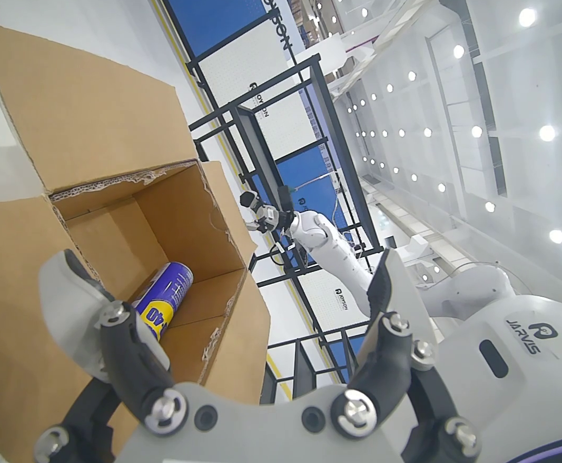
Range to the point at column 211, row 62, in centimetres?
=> approximately 283.0 cm
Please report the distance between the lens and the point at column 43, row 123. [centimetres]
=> approximately 16.5 cm
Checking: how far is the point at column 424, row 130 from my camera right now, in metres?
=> approximately 5.136 m
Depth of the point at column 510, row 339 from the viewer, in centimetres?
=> approximately 37.5 cm
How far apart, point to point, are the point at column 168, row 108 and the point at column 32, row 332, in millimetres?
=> approximately 348 mm
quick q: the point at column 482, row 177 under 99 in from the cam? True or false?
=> false
